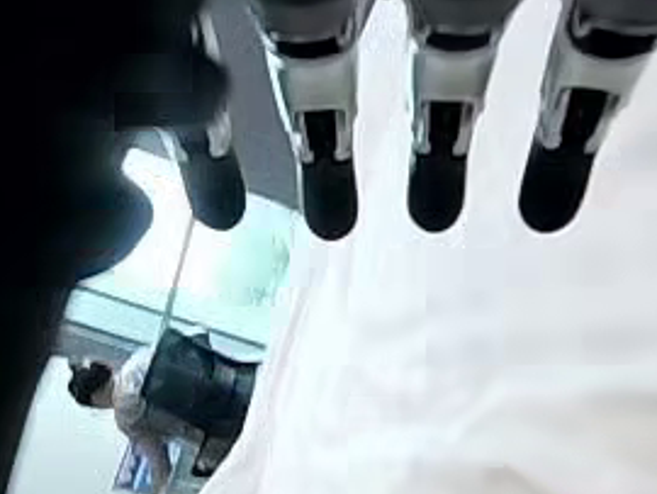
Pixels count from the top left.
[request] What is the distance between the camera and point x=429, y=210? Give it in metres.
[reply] approx. 0.179 m
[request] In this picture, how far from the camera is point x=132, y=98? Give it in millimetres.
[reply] approx. 65 mm
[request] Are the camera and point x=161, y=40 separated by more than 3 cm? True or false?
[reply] true
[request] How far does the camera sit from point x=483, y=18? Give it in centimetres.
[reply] approx. 10.8 cm
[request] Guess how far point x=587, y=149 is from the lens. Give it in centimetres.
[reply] approx. 15.1 cm
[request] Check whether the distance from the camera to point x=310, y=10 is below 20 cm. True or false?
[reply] true
